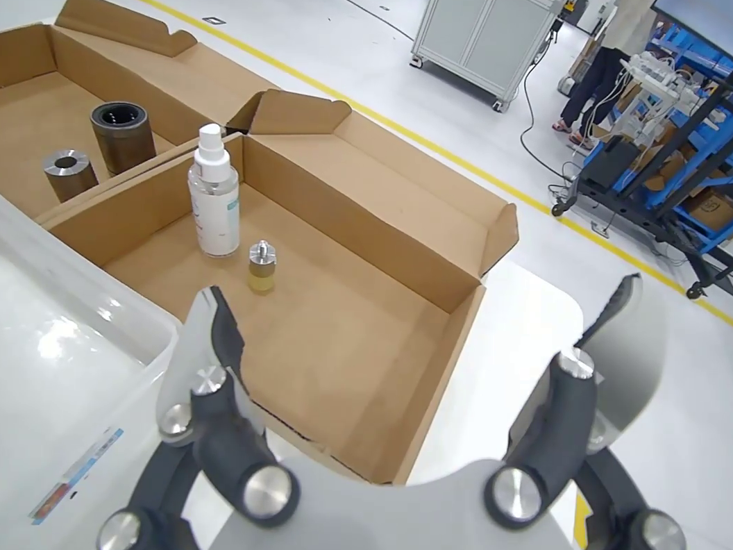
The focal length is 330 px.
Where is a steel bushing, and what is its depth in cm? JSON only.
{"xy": [70, 174], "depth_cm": 29.2}
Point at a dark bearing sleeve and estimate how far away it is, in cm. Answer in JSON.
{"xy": [121, 137], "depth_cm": 32.4}
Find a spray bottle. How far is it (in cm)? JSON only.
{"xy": [214, 204], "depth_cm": 29.5}
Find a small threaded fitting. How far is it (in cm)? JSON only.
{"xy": [259, 269], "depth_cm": 31.7}
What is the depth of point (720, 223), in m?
2.14
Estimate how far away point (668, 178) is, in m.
2.17
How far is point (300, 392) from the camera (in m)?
0.30
